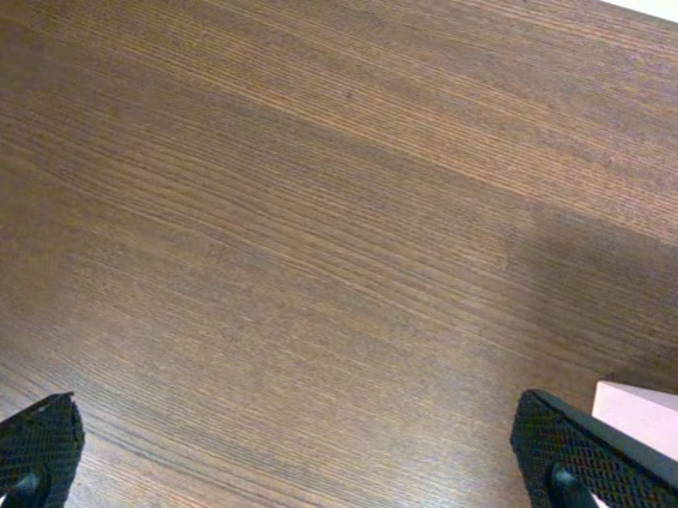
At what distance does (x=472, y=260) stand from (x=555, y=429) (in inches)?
9.82

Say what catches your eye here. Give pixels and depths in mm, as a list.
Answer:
- container (675, 432): 244 mm

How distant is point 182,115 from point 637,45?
1.075 feet

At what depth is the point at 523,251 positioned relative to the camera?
32.7 centimetres

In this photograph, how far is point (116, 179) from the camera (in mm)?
327

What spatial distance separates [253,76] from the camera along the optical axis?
1.094ft

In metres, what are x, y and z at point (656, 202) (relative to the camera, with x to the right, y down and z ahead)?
(0.217, -0.035, 0.331)

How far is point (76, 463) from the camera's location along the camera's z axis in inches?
3.59

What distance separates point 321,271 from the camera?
32.5 cm

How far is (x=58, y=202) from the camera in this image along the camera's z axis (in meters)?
0.326

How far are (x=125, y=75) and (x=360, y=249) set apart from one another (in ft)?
0.721

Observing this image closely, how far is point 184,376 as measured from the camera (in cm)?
31.9

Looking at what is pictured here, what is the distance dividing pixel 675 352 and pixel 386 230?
209 millimetres

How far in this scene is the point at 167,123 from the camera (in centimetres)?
33.0

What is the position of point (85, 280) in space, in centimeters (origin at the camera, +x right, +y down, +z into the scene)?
(-18.6, 1.9, 32.2)
